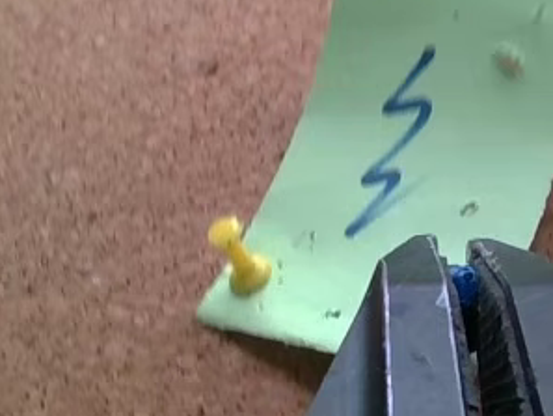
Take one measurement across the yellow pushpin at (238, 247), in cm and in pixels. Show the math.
True size ≈ 1.4 cm
Endpoints: (224, 217), (258, 292)
Size in the image = √((258 - 224)² + (292 - 217)²) = 82 px
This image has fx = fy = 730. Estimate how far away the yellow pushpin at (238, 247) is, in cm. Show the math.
Distance from the camera = focal length × true size / size in the image = 730 × 1.4 / 82 = 12.5 cm
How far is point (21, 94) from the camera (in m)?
0.17
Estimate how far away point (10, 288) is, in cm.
13.7
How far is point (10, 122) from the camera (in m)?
0.17
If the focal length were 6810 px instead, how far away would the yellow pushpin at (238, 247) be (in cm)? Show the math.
Distance from the camera = focal length × true size / size in the image = 6810 × 1.4 / 82 = 116.3 cm
